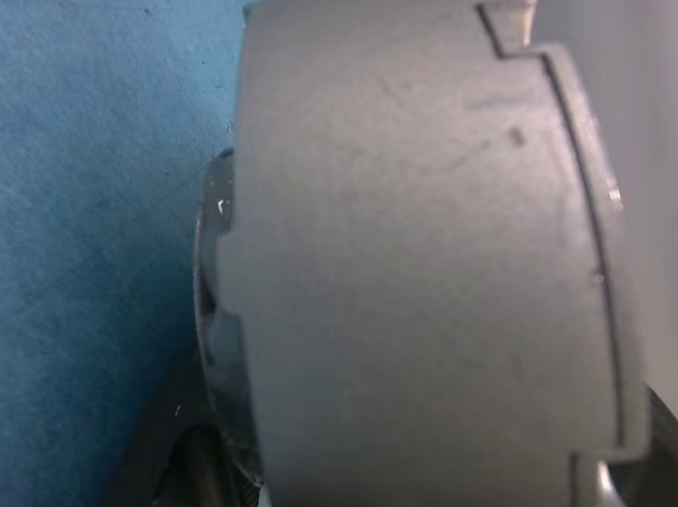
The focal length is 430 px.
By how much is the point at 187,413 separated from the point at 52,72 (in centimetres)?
7.9

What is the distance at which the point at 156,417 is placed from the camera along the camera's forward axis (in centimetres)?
7.2

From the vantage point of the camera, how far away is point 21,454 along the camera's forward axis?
0.067 meters

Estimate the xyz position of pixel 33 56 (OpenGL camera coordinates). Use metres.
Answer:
(-0.064, 0.042, -0.089)

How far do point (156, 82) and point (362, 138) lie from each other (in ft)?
0.304

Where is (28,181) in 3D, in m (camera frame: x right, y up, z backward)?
(-0.058, 0.014, -0.079)

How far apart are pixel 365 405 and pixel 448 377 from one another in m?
0.011

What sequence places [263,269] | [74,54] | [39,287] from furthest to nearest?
[74,54], [39,287], [263,269]

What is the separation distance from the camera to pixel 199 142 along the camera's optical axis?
131 millimetres

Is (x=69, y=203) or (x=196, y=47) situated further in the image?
(x=196, y=47)

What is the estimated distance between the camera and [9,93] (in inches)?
3.16

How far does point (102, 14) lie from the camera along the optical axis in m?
0.111

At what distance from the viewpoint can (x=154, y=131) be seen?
114mm

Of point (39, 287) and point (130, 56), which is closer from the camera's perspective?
point (39, 287)

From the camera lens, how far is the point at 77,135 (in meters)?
0.092

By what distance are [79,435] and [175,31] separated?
0.121m

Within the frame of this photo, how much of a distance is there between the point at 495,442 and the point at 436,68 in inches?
1.94

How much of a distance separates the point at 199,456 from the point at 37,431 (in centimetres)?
2.7

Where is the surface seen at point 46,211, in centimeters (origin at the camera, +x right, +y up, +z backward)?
(-5.6, 0.8, -8.1)

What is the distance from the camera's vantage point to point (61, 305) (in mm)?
78

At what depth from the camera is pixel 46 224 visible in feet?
0.263

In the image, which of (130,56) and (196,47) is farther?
(196,47)

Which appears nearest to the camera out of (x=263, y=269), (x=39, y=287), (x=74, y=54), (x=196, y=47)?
(x=263, y=269)
